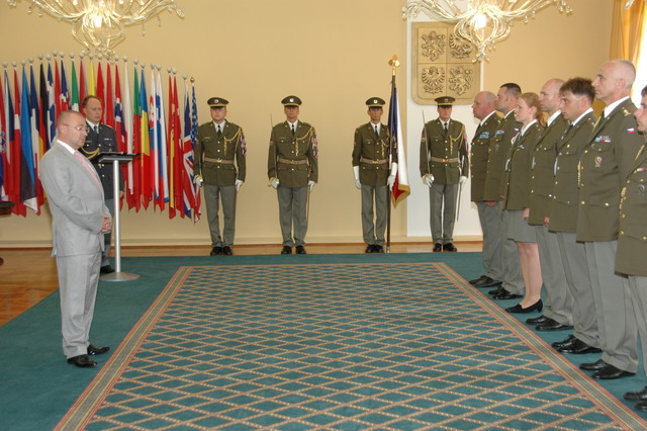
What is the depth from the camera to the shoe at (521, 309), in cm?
814.8
